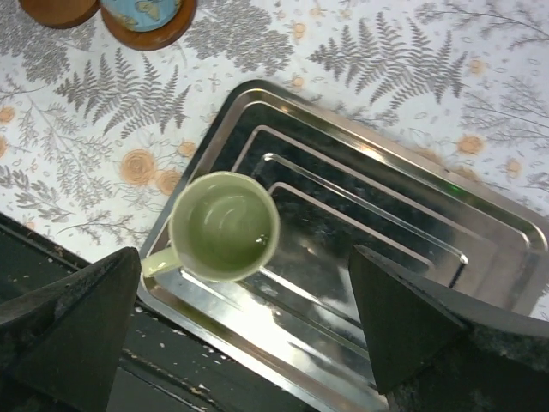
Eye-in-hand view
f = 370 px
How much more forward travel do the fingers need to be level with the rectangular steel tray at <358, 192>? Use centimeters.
16.9 cm.
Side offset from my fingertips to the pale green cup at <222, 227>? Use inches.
Left by 0.9 in.
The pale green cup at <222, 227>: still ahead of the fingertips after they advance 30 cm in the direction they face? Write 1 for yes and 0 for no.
0
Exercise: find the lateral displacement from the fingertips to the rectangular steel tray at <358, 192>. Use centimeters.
Right by 11.4 cm.
